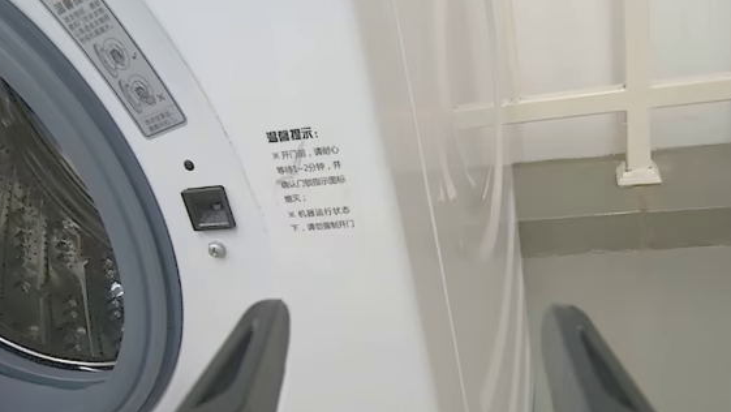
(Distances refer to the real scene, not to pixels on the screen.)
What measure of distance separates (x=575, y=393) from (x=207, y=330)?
0.286m

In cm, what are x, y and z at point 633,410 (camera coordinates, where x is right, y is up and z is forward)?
(3.4, -2.6, 8.0)

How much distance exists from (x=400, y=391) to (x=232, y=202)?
0.390ft

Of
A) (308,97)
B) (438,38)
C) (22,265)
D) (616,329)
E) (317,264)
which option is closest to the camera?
(308,97)

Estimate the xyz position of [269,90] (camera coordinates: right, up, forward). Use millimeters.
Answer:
(-37, 44, 249)

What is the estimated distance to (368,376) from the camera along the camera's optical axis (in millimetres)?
302

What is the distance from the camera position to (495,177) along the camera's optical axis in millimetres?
537

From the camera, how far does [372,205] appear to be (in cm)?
26.0

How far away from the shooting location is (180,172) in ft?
0.981

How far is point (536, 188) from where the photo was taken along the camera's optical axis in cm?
110.0

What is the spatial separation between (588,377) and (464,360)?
28.5 cm

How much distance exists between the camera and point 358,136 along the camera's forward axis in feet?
0.812

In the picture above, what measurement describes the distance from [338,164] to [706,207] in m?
0.884

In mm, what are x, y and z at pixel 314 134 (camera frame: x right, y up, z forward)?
(-20, 27, 252)

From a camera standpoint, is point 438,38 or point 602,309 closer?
point 438,38

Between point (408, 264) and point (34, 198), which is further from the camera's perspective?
point (34, 198)

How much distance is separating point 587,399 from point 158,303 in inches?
11.58

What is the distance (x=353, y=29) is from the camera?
231 millimetres

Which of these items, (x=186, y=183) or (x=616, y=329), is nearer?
(x=186, y=183)

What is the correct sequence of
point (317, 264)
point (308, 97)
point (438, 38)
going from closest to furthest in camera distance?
point (308, 97) → point (317, 264) → point (438, 38)

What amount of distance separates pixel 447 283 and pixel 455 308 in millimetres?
19

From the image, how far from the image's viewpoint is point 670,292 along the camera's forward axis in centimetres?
91.1

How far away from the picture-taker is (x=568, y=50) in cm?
99.4
